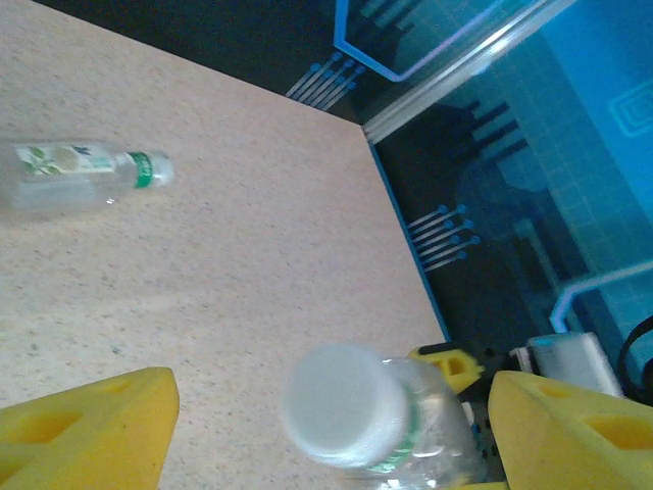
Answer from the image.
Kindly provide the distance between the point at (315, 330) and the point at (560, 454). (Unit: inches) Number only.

20.3

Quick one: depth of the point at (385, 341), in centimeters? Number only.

68.0

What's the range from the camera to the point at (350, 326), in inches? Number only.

24.9

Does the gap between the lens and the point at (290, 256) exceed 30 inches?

Nope.

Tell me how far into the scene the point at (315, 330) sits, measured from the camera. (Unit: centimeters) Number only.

57.2

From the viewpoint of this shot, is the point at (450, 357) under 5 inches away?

Nope.

